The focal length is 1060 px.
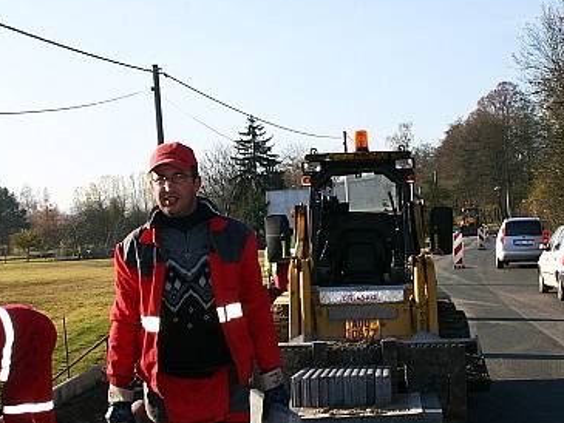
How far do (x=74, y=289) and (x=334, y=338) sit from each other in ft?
108

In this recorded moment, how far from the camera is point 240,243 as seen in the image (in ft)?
16.1

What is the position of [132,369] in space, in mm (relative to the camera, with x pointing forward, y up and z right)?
(5007, -748, -708)

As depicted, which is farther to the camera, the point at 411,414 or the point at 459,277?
the point at 459,277

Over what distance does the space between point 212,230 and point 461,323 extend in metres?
6.17

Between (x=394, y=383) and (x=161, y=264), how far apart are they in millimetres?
4984

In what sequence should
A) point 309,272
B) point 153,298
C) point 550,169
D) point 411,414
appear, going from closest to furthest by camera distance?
point 153,298 < point 411,414 < point 309,272 < point 550,169

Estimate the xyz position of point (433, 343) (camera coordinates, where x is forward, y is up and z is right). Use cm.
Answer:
(942, -117, 134)

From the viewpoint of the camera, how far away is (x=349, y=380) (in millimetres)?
8902

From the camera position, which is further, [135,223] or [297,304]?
[135,223]

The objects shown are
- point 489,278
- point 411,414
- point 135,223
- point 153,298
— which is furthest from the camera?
point 135,223

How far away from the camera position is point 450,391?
9333 mm

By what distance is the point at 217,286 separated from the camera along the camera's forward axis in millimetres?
4858

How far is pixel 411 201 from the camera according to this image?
36.3 ft

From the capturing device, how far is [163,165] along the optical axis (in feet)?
16.1

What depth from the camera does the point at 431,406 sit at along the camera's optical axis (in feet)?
28.6

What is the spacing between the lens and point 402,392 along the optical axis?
369 inches

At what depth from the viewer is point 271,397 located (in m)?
5.09

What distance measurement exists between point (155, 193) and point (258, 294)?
68 cm

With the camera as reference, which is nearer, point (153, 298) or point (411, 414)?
point (153, 298)

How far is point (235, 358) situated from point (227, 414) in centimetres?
26

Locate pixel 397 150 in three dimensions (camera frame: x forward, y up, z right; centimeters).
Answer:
(1127, 65, 123)

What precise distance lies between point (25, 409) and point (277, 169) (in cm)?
6743
